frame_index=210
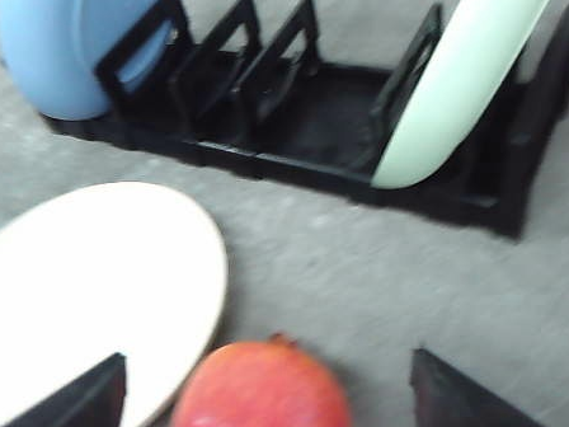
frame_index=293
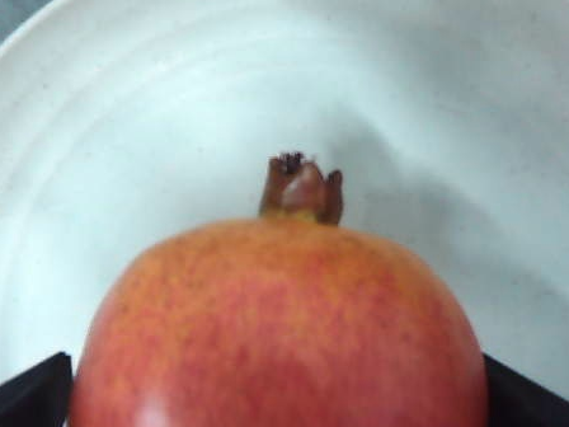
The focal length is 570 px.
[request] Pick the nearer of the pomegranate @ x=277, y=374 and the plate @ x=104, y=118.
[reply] the pomegranate
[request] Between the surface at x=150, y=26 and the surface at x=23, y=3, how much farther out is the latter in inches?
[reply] 0.9 inches
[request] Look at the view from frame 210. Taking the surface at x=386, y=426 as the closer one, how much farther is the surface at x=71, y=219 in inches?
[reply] 5.0 inches
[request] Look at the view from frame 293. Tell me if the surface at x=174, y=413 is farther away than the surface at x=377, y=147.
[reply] no
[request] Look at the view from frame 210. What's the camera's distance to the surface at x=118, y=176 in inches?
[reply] 17.7 inches
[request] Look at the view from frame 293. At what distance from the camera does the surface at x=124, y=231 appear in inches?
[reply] 6.0 inches
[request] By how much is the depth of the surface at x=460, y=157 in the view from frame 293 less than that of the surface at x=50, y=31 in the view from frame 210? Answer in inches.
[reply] 8.8 inches
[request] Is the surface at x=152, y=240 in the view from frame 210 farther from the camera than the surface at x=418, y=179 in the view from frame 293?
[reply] yes
